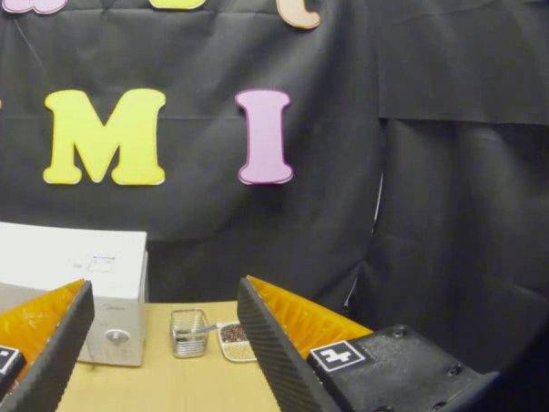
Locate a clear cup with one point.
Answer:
(188, 332)

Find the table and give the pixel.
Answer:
[152,411]

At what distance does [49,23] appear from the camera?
49.9 cm

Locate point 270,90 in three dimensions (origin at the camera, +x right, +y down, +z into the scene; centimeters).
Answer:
(1.0, -39.4, 84.3)

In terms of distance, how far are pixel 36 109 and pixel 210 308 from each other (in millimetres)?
818

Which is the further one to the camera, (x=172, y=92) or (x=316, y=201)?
(x=316, y=201)

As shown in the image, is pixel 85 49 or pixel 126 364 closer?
pixel 126 364

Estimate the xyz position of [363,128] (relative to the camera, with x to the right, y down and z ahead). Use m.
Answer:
(0.340, -0.291, 0.989)

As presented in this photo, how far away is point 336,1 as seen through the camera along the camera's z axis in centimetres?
84.8

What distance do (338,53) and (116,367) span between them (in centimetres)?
121.0

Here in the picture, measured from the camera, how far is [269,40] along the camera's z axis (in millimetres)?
810

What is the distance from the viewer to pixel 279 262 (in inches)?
39.20

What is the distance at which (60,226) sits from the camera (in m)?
0.683

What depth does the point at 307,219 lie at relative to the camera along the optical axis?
99.0 centimetres

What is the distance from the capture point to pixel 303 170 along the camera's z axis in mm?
945

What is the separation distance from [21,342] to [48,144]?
813mm

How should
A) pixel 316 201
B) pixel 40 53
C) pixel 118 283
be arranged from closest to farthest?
pixel 118 283, pixel 40 53, pixel 316 201

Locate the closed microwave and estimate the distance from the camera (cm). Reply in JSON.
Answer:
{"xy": [45, 283], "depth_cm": 36.7}

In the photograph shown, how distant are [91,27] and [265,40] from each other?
21.85 inches

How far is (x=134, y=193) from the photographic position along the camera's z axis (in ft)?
2.513
